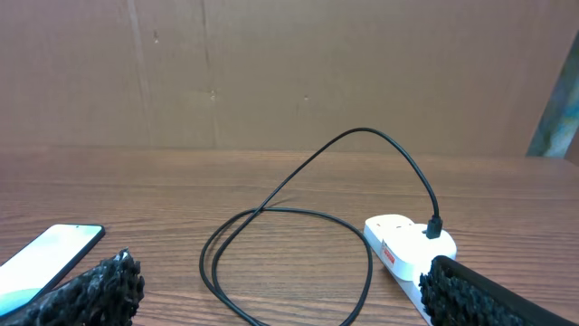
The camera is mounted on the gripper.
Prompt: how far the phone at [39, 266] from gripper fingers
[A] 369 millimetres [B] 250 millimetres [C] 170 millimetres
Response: A

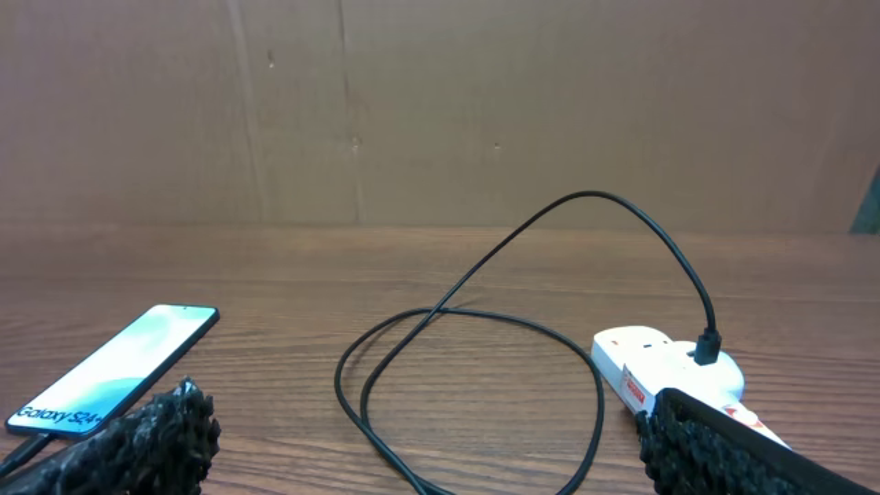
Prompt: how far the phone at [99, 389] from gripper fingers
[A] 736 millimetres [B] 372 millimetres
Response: B

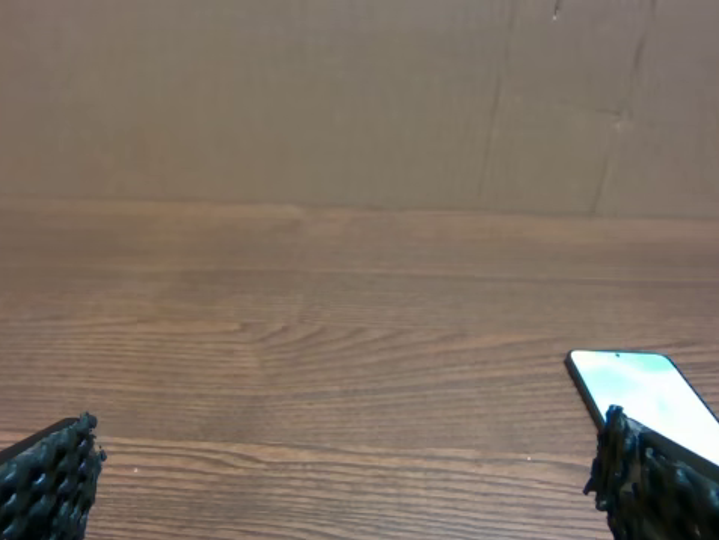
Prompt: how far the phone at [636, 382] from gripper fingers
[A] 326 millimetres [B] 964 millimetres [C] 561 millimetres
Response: A

